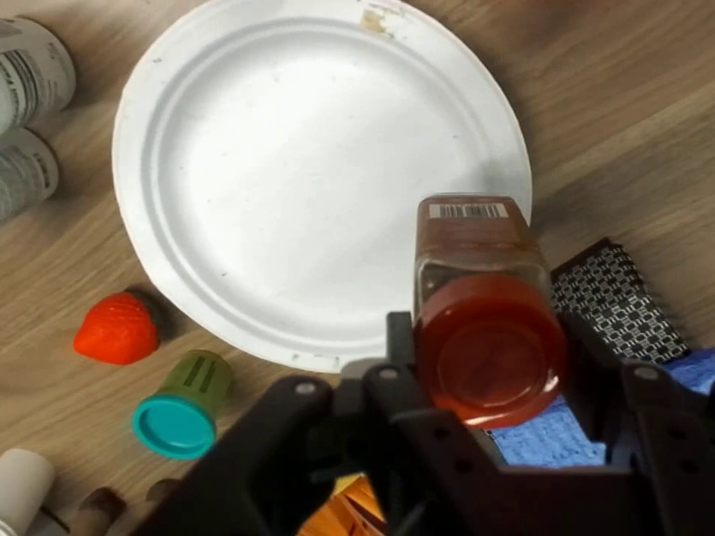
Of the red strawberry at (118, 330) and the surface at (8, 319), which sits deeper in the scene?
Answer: surface at (8, 319)
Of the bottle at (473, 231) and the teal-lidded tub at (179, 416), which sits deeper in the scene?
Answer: teal-lidded tub
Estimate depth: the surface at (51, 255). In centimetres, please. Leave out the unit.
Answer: 35.3
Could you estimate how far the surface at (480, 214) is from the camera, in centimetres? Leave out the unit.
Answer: 20.0
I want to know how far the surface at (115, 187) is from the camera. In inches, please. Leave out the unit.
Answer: 12.7
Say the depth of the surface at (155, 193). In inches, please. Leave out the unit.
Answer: 11.8
